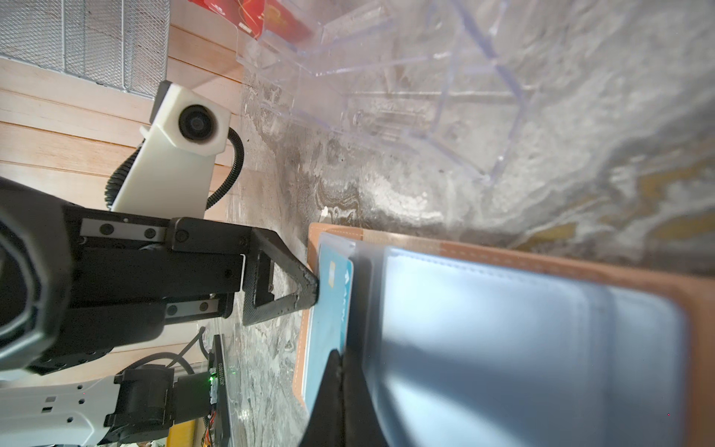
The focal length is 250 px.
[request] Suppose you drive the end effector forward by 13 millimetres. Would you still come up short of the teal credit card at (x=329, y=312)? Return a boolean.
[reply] true
